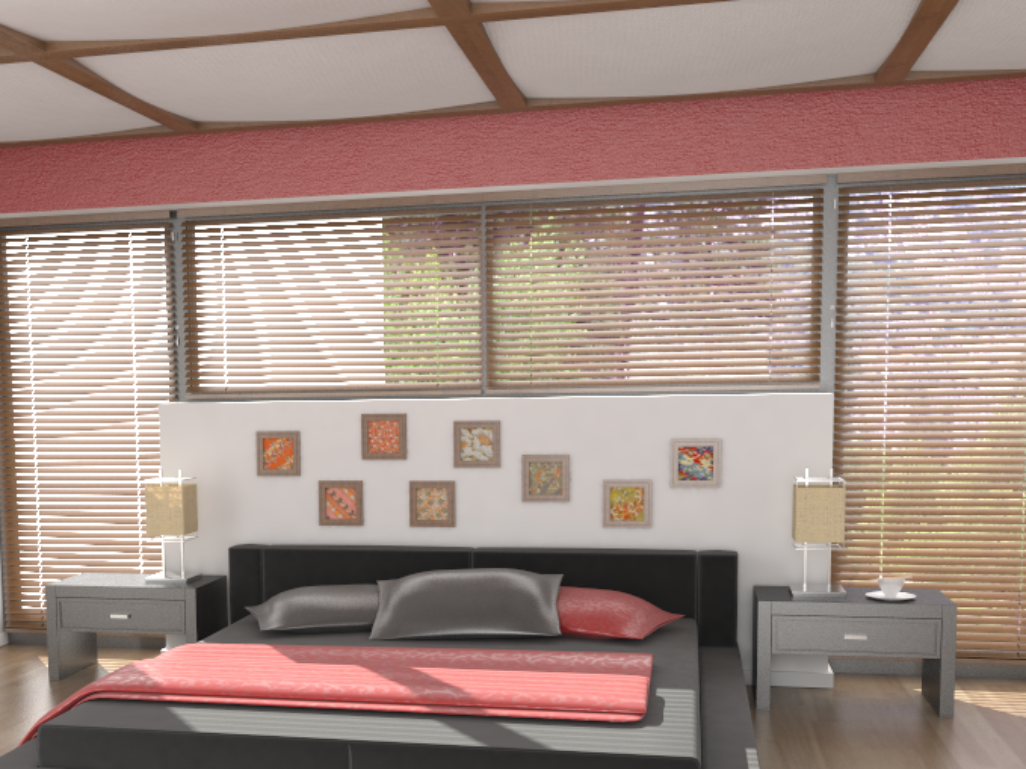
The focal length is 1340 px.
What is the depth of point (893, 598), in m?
5.103
